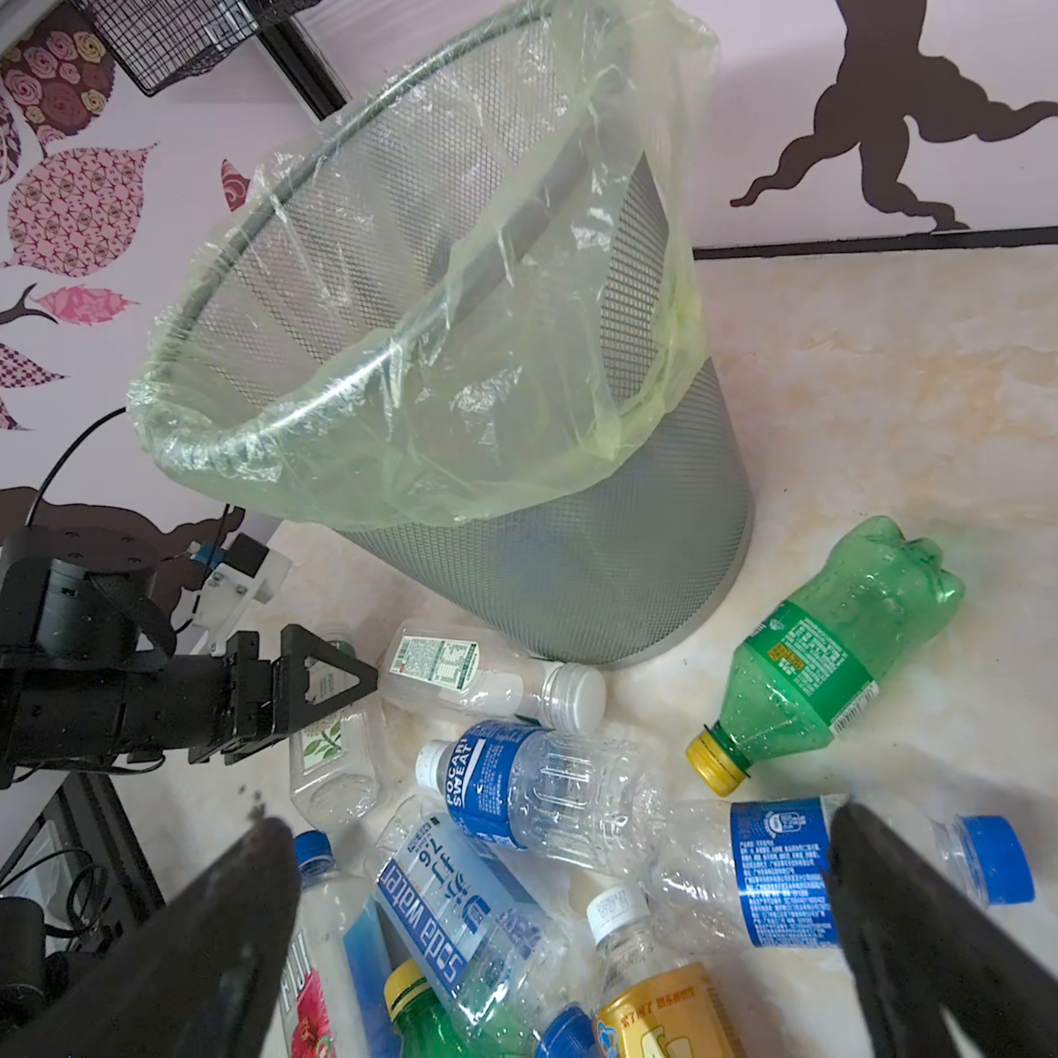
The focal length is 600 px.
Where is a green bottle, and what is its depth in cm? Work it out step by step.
Pixel: (881, 600)
Edges: (703, 776), (932, 542)
Apparent size = √((932 − 703)² + (776 − 542)²) = 327 px
Real size ≈ 15.9 cm
Distance from the camera = focal length × real size ÷ apparent size = 600 × 15.9 ÷ 327 = 29.2 cm
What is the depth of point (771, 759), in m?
0.330
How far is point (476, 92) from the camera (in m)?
0.334
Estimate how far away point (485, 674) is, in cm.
38.5
